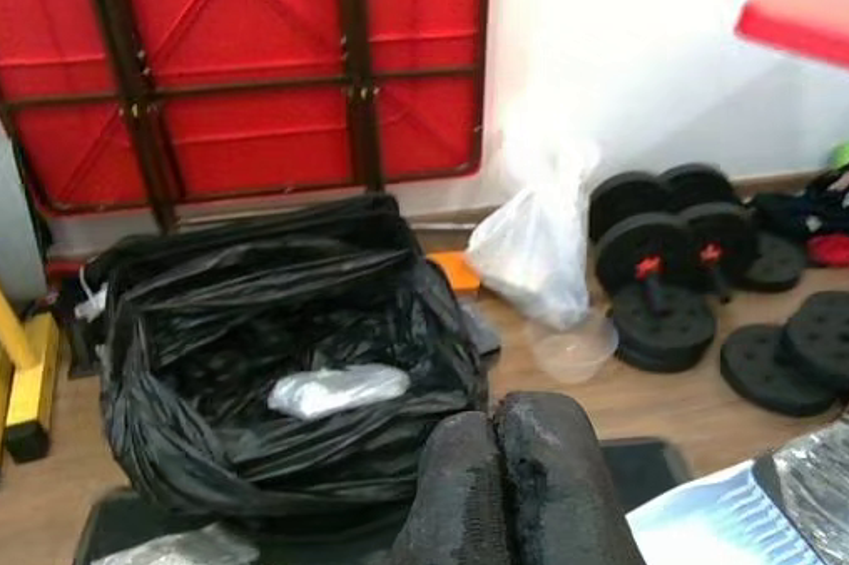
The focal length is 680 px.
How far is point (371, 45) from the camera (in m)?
1.189
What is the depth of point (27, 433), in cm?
110.8
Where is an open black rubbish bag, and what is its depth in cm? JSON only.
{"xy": [269, 366], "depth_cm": 109.8}
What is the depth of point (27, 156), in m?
1.216
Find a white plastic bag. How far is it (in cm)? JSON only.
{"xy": [537, 249], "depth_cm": 135.8}
